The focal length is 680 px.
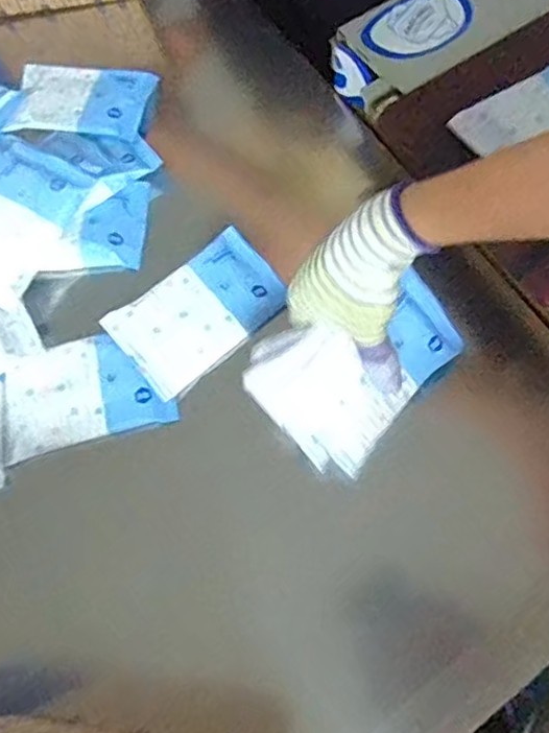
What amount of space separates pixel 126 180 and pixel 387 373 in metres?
0.294

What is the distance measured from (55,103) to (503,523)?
62.0 cm

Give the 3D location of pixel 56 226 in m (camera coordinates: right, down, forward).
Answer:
(-0.175, -0.116, 0.561)

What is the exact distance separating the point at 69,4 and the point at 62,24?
30 mm

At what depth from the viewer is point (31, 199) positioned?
559mm

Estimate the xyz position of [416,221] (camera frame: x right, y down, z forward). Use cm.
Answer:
(8.4, -8.6, 38.7)

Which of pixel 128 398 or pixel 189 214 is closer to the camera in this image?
pixel 128 398

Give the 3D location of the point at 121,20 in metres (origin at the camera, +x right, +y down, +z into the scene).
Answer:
(-0.163, -0.372, 0.710)

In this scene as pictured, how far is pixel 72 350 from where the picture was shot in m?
0.547

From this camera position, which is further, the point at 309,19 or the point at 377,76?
the point at 309,19

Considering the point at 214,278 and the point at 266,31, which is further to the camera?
the point at 266,31

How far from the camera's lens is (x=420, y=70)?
53.2 centimetres

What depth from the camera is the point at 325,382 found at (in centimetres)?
45.7

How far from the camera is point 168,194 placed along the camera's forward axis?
1.065 metres

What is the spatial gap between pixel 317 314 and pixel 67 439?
0.215 metres

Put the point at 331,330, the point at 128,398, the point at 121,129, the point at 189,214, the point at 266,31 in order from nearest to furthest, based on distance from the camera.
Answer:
the point at 331,330
the point at 128,398
the point at 121,129
the point at 266,31
the point at 189,214

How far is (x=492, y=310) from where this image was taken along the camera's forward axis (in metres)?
0.577

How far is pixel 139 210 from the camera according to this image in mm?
599

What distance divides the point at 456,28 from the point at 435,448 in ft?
1.414

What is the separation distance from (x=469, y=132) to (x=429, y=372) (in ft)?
0.590

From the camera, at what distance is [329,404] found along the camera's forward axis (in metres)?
0.461

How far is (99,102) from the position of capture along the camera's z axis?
627 millimetres

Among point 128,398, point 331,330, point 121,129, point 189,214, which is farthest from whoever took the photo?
point 189,214
